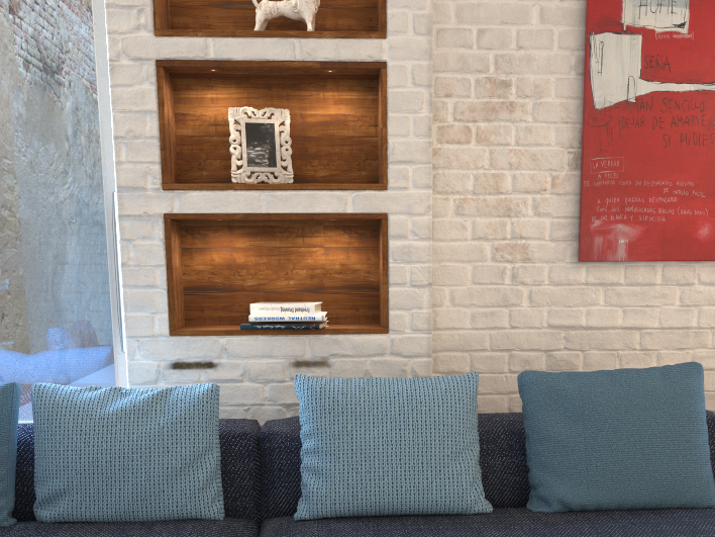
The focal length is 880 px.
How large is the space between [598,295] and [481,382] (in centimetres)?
49

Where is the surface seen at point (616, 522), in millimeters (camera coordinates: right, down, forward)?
(688, 665, 2238)

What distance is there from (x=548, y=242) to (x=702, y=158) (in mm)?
565

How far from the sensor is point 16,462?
2474 millimetres

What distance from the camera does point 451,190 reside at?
297cm

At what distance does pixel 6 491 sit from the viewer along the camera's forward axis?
7.76 feet

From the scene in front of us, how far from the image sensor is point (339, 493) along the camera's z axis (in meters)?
2.31

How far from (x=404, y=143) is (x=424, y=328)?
57cm

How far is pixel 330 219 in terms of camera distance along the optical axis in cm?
286

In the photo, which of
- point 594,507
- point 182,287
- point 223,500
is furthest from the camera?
point 182,287

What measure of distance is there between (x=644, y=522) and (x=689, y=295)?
3.35 feet

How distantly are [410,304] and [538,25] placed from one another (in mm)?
988

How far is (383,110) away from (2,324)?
146 cm

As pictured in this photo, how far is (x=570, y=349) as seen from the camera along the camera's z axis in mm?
2983

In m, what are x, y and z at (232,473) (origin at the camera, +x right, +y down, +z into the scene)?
(-0.36, 0.59, 2.50)

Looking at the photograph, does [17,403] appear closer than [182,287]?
Yes

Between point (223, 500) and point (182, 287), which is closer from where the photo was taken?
point (223, 500)

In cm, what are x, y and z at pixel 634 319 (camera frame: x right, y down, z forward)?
(95, 17, 299)

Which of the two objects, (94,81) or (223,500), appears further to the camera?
(94,81)

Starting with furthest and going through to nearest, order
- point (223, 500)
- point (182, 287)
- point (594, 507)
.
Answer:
1. point (182, 287)
2. point (223, 500)
3. point (594, 507)

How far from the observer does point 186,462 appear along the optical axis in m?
2.36

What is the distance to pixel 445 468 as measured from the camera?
7.68ft

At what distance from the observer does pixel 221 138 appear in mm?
2947
